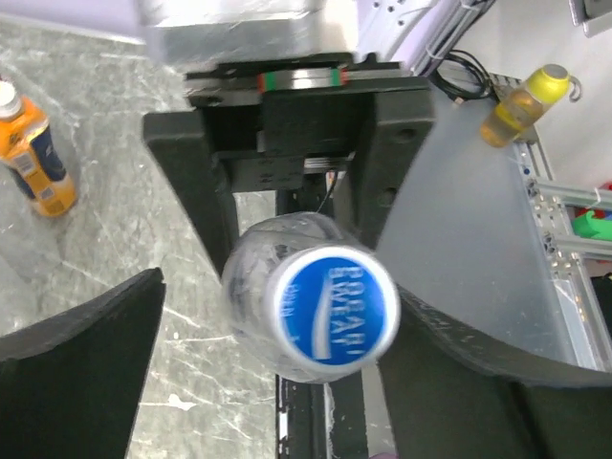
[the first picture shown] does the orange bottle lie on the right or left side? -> left
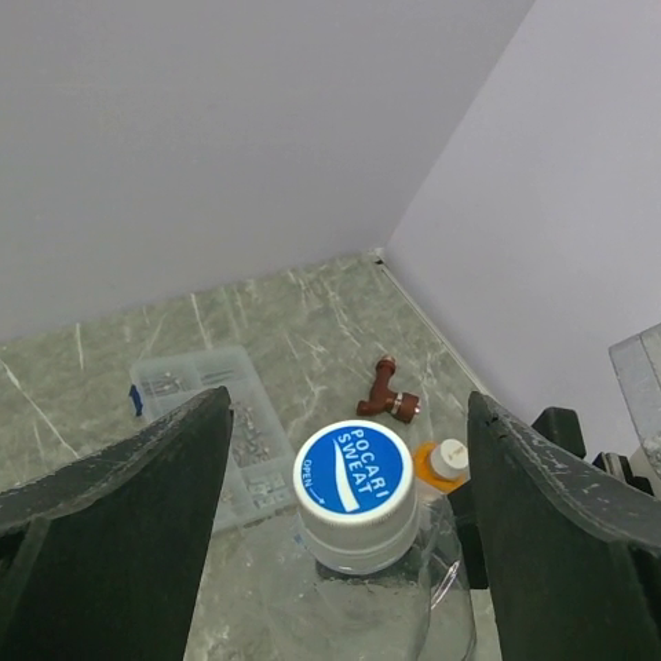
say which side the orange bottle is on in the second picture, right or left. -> right
